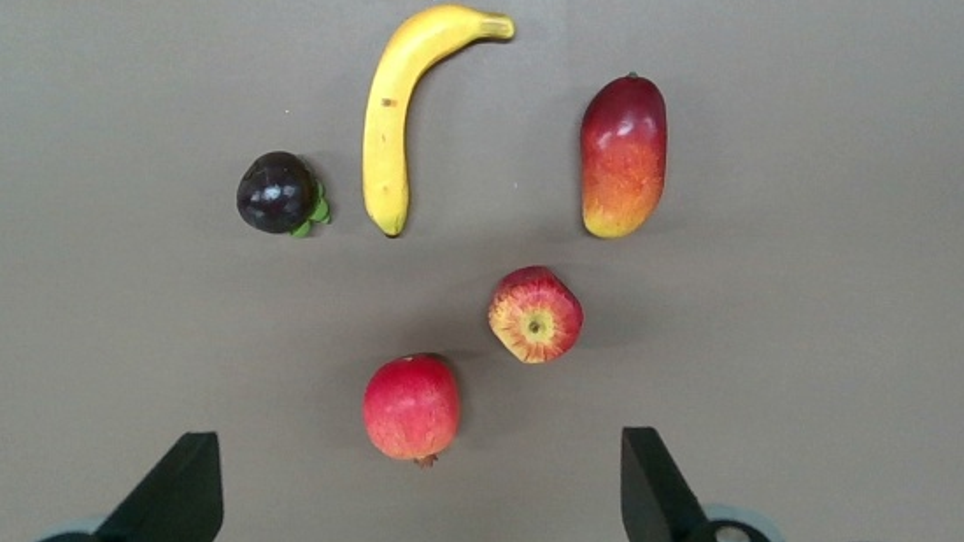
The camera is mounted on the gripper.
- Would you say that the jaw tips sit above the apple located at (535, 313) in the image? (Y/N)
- N.
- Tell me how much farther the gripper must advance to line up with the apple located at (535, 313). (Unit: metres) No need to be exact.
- About 0.33 metres, forward only.
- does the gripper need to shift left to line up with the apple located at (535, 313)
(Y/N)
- N
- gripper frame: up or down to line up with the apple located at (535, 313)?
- Move the gripper down.
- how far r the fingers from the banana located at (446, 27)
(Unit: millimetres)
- Something like 382 millimetres.
